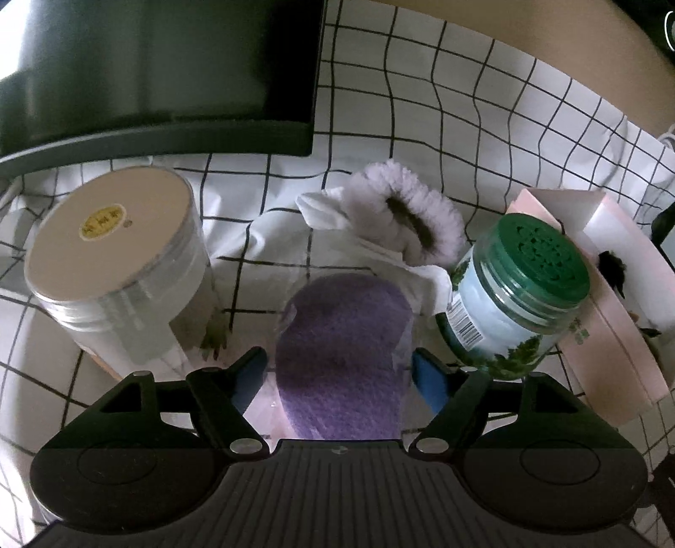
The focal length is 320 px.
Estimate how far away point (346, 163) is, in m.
0.215
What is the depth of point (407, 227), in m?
0.174
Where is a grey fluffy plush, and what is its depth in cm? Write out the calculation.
Position in the image: (392, 210)
Edges: (387, 248), (424, 184)
Size in the image = √((424 − 387)² + (248 − 184)²) = 74 px
True size ≈ 4.2 cm
Depth = focal length × true size / size in the image = 320 × 4.2 / 74 = 18.2 cm
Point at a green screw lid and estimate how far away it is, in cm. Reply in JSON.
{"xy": [538, 257], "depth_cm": 13.0}
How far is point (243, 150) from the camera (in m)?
0.145
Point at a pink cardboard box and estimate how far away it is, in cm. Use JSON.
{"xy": [584, 212], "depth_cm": 25.9}
